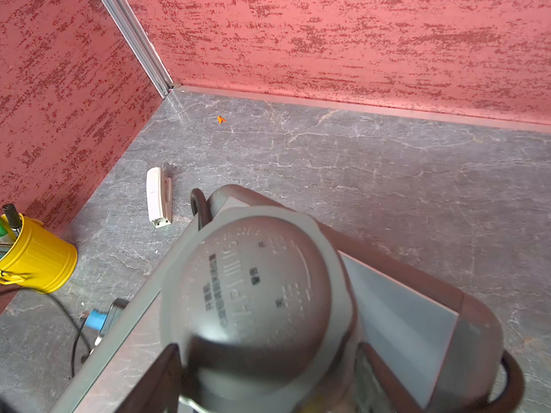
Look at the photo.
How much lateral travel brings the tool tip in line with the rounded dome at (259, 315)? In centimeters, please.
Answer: Left: 0.2 cm
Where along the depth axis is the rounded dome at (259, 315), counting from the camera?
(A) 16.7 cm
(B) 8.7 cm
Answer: B
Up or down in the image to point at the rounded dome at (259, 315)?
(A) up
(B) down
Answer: A
